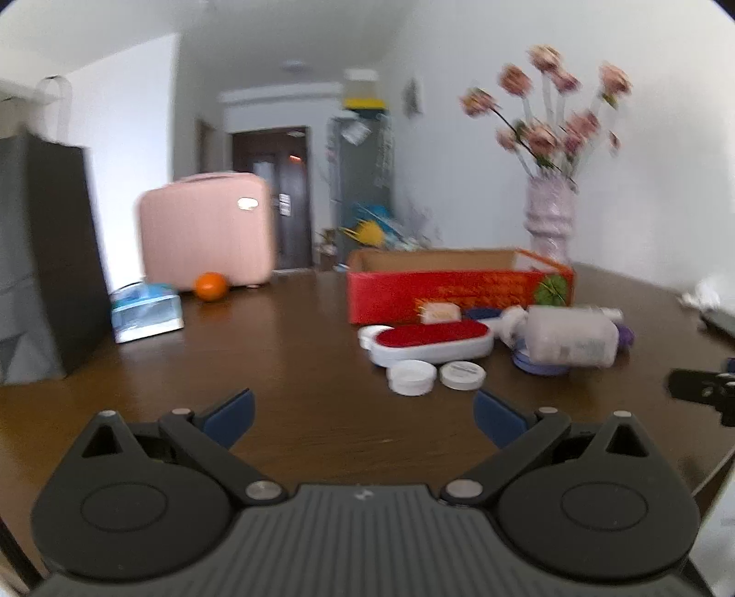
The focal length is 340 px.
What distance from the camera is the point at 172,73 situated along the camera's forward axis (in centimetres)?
208.2

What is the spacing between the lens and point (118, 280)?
8.111 feet

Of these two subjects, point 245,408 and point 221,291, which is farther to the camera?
point 221,291

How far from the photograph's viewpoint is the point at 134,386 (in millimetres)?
292

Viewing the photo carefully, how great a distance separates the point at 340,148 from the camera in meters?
3.011

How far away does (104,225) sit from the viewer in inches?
90.85

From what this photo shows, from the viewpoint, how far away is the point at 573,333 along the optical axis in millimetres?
262

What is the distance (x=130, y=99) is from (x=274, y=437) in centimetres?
330.3

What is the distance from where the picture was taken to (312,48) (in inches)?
111.17

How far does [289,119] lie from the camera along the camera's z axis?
14.208ft

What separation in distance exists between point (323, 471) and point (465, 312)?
0.974 ft

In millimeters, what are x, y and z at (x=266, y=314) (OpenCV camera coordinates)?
(-155, 12, 516)

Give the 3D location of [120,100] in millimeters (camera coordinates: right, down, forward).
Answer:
(-2178, -1819, 2027)

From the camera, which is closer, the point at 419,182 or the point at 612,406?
the point at 612,406

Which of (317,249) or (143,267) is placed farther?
(317,249)

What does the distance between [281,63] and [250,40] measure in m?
0.719

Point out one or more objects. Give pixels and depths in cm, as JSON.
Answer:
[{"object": "red-topped white brush", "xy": [432, 342], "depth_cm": 32.3}, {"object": "tissue pack", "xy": [145, 312], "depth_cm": 41.9}, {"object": "brown table", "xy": [285, 377], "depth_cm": 31.9}, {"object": "red open cardboard box", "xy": [460, 287], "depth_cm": 43.7}, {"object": "translucent plastic container", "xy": [570, 340], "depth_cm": 26.0}, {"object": "small beige block", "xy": [441, 313], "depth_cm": 39.1}]

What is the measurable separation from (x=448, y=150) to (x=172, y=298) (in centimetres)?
181.4
